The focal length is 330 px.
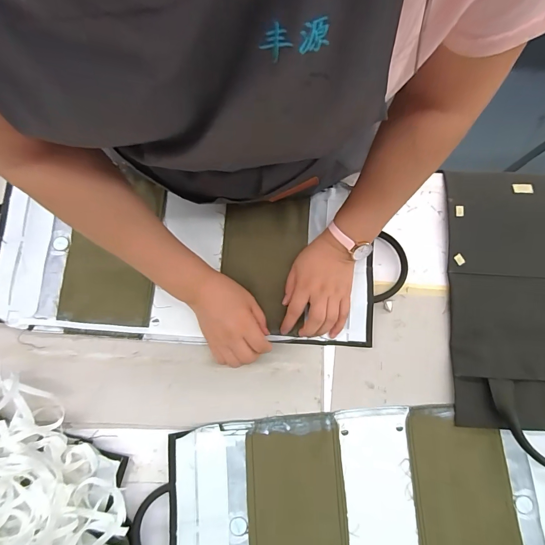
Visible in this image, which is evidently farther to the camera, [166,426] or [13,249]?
[13,249]

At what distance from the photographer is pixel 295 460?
412mm

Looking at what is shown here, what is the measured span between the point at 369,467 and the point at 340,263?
0.27 meters

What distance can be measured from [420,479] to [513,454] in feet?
0.41

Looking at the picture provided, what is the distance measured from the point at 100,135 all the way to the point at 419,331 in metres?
0.42

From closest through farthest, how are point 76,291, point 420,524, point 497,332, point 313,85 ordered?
1. point 313,85
2. point 420,524
3. point 497,332
4. point 76,291

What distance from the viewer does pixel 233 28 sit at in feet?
0.62

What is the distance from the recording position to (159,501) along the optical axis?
404 millimetres

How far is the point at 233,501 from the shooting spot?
0.40 meters

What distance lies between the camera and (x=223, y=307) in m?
0.40

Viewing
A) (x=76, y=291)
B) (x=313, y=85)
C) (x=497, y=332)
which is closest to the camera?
(x=313, y=85)

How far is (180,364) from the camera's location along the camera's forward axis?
455mm

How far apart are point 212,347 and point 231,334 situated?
0.04 metres

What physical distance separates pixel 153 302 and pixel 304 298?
0.21 m

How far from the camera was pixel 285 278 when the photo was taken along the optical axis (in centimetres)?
46.9

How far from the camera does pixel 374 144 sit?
0.37 m

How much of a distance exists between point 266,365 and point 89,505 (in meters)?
0.26

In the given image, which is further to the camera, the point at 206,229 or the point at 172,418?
the point at 206,229

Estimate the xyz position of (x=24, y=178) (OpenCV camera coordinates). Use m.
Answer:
(-0.212, -0.078, 0.310)

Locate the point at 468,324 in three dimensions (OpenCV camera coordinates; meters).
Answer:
(0.276, 0.075, 0.444)

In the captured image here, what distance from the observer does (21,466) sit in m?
0.36

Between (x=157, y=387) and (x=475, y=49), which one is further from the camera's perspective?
(x=157, y=387)

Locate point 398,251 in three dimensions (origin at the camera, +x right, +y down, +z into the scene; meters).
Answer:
(0.183, -0.027, 0.471)
